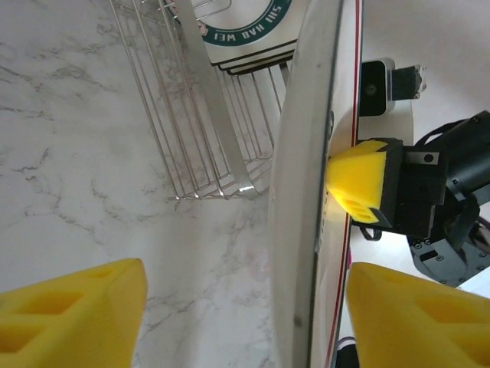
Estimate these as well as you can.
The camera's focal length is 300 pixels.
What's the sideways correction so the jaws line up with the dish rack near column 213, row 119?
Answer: left by 1.1 in
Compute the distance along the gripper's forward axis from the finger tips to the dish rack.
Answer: roughly 6.5 in
